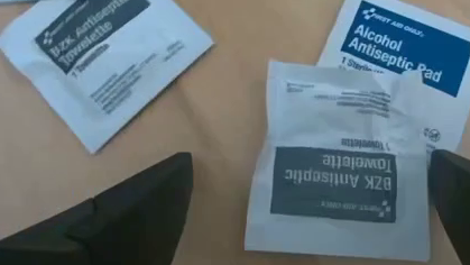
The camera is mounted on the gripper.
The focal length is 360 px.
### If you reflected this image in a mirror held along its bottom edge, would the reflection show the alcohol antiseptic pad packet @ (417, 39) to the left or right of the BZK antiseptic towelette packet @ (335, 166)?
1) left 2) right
2)

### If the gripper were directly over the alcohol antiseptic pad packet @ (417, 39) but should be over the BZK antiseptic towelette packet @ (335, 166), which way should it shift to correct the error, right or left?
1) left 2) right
1)

